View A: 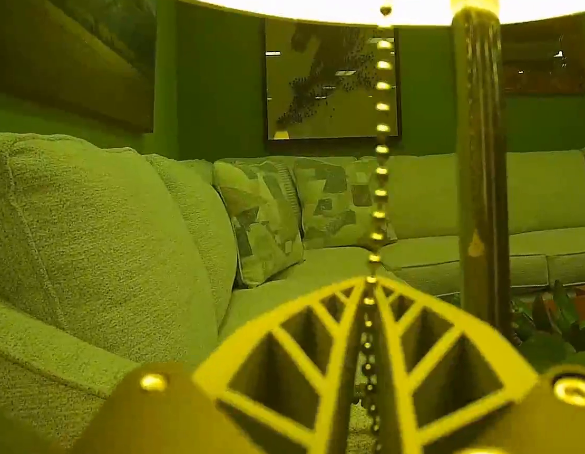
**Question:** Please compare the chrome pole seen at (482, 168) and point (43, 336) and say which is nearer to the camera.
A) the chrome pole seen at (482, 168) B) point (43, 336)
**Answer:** A

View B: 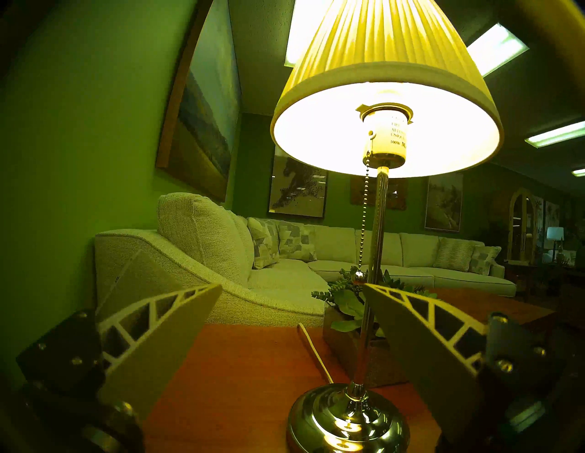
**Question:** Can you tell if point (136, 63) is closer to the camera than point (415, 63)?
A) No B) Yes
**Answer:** A

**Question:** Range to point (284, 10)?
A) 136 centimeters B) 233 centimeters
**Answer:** A

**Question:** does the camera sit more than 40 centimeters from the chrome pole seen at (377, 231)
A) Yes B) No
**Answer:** B

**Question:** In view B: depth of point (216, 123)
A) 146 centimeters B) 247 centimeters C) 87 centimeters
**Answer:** A

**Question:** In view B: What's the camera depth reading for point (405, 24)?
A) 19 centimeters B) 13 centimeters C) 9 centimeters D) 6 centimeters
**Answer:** B

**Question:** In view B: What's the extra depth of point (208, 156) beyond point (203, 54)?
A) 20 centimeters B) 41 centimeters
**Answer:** B

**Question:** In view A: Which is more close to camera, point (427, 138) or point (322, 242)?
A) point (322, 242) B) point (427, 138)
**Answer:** A

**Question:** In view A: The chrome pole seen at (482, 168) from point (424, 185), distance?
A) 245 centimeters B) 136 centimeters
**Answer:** A

